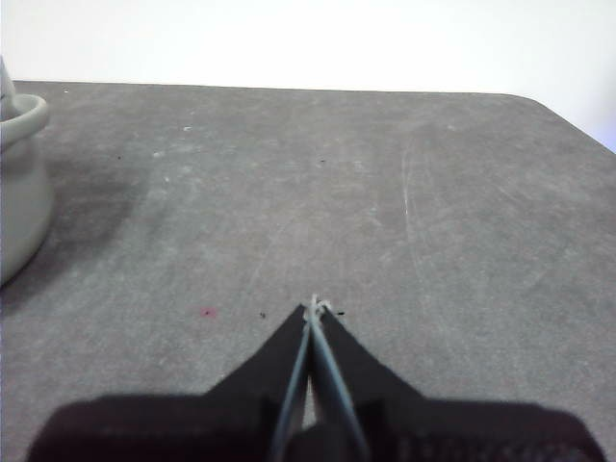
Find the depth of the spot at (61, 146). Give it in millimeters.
roughly 492 mm
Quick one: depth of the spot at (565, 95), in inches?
roughly 29.2 in
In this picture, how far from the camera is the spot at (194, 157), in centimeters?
roughly 48.7 cm
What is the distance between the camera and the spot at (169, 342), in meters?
roughly 0.267 m
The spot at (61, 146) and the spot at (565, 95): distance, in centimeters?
roughly 76.6 cm
